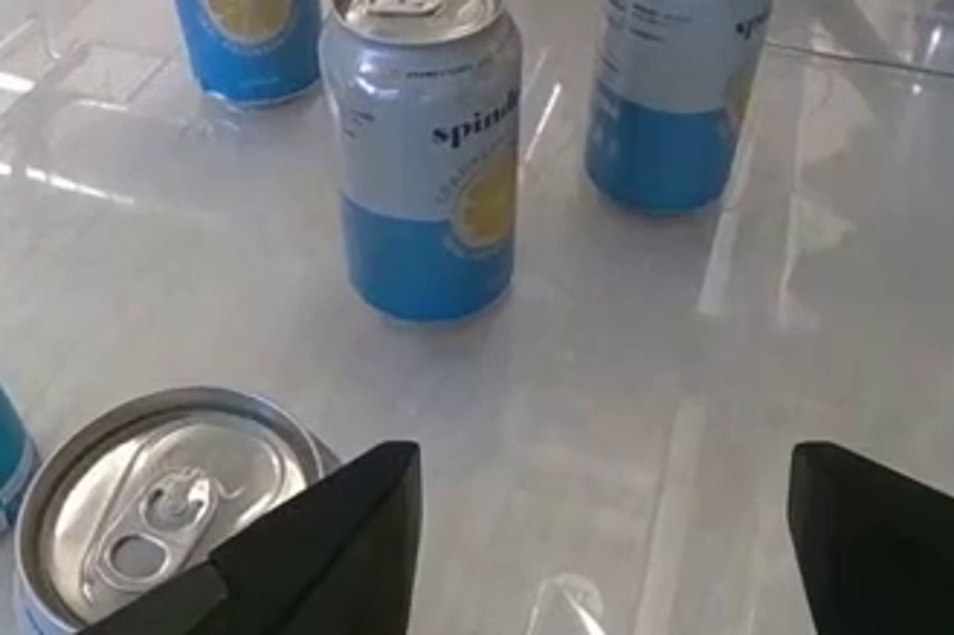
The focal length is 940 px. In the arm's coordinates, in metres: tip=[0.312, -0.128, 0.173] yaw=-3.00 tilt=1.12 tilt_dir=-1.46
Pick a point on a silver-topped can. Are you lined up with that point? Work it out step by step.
Silver-topped can: pixel (175, 471)
Going straight down, the gripper lands: below the picture
Error right in the picture: about -0.076 m
Error up in the picture: about 0.041 m
Picture right, in the arm's axes = (cos(yaw), sin(yaw)) = (cos(-3.00), sin(-3.00)) = (-0.990, -0.141)
Picture up, in the arm's axes = (-sin(yaw), cos(yaw)) = (0.141, -0.990)
Move = error right * picture right + error up * picture up = -0.076 * (-0.990, -0.141) + 0.041 * (0.141, -0.990) = (0.081, -0.030) m
New position = tip + move = (0.312, -0.128) + (0.081, -0.030) = (0.393, -0.158) m
Distance to move = sqrt(0.081^2 + (-0.030)^2) = 0.086 m
Lined up (within 0.02 m)? 0.086 >= 0.02, so no
